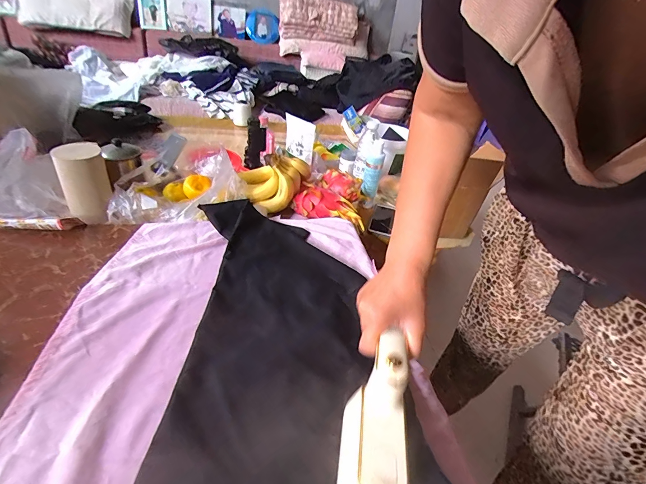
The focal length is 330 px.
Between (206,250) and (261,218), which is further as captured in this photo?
(261,218)

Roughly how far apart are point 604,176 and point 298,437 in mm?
383

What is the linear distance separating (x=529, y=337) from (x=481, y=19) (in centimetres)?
62.6

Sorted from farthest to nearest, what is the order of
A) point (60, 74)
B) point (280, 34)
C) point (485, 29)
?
point (280, 34), point (60, 74), point (485, 29)

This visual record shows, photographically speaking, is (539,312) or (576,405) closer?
(576,405)

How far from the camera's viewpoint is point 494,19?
0.17 metres

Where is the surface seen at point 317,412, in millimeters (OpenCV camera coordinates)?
(-7, 213, 415)

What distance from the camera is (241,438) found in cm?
38.1

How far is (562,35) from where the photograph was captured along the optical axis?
15.5 cm

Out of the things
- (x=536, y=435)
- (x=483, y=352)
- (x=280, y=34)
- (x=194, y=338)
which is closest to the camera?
(x=194, y=338)

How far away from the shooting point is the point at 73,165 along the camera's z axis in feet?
2.29

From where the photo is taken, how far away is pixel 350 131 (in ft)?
4.74

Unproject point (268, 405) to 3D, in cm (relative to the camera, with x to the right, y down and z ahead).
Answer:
(-6.7, 20.4, 41.3)

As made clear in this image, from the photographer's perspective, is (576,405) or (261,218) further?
(261,218)

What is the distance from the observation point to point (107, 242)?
644mm

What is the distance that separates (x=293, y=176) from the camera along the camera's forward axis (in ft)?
2.78

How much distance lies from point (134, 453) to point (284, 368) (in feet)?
0.61

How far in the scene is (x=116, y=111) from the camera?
1175 millimetres

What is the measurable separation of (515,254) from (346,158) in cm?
60.8

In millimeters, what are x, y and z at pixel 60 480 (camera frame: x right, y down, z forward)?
(-264, 240, 335)

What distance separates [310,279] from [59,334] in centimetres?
38.8

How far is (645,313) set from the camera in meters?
0.39

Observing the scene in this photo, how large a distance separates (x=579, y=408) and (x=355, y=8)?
268.8cm
